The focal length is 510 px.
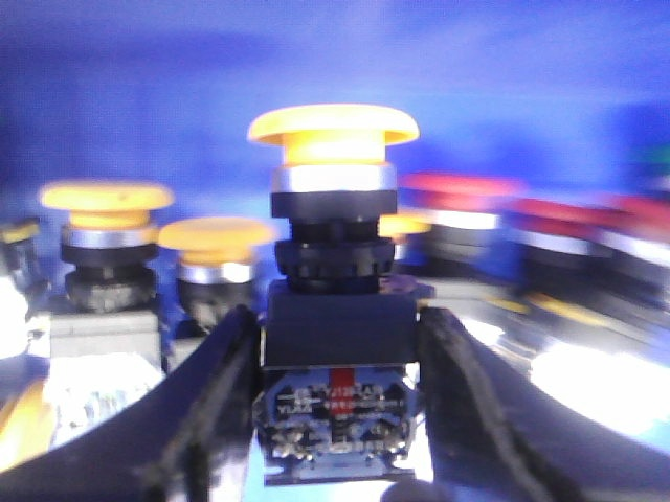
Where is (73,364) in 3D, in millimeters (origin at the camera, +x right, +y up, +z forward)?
(-82, -43, 162)

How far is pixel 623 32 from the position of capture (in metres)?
0.213

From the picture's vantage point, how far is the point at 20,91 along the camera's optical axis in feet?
0.576

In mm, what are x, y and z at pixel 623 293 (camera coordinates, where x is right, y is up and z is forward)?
(103, -23, 185)

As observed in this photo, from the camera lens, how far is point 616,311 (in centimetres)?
18.9

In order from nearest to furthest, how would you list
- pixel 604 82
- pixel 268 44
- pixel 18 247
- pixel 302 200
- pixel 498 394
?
pixel 498 394 < pixel 302 200 < pixel 18 247 < pixel 268 44 < pixel 604 82

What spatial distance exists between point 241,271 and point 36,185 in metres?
0.080

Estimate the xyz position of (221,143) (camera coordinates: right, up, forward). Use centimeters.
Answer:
(-4.3, 3.2, 19.4)

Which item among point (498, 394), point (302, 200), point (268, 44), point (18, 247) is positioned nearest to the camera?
point (498, 394)

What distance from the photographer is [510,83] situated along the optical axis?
210 millimetres

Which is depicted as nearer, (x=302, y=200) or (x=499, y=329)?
(x=302, y=200)

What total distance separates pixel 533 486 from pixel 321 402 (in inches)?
2.06

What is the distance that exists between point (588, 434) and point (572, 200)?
0.593 ft

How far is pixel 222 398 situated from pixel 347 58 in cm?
14.5

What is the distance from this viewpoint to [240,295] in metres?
0.172

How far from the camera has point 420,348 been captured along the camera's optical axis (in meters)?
0.107

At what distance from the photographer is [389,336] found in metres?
0.106

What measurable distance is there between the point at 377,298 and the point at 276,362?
0.080 feet

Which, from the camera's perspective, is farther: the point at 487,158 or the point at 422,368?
the point at 487,158

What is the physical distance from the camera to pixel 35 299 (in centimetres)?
16.3

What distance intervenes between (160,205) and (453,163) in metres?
0.119

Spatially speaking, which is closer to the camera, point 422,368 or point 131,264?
point 422,368

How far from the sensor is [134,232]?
0.162 m
